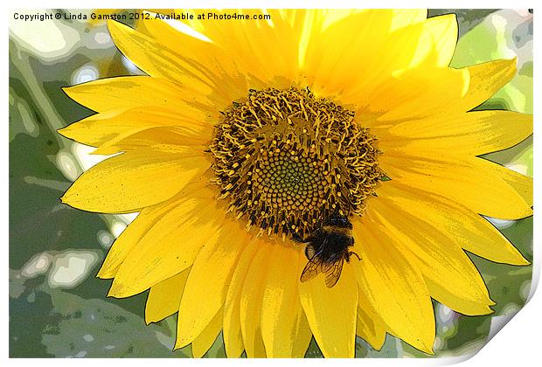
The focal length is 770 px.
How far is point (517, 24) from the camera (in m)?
0.230
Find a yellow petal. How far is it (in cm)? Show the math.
Position in the image: (134, 124)
Endpoints: (59, 131), (207, 115)
Size in the image = sqrt((207 - 59)^2 + (131 - 115)^2) = 149 px
Real size: about 4.2 cm
Depth = focal length * real size / size in the image = 770 * 4.2 / 149 = 21.7 cm
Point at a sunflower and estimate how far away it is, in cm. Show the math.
Position in the image: (295, 174)
Endpoints: (60, 132), (529, 188)
Size in the image = sqrt((529 - 60)^2 + (188 - 132)^2) = 472 px
Real size: about 13.5 cm
Depth = focal length * real size / size in the image = 770 * 13.5 / 472 = 22.0 cm
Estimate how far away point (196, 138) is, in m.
0.218
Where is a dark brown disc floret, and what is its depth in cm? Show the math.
Position in the image: (292, 161)
Endpoints: (210, 147), (381, 176)
Size in the image = sqrt((381 - 210)^2 + (176 - 147)^2) = 173 px
Real size: about 4.9 cm
Depth = focal length * real size / size in the image = 770 * 4.9 / 173 = 21.8 cm
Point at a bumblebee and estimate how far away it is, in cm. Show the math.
Position in the image: (328, 249)
Endpoints: (309, 280), (343, 216)
Size in the image = sqrt((343 - 309)^2 + (280 - 216)^2) = 72 px
Real size: about 2.1 cm
Depth = focal length * real size / size in the image = 770 * 2.1 / 72 = 22.5 cm
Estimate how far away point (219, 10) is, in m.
0.222
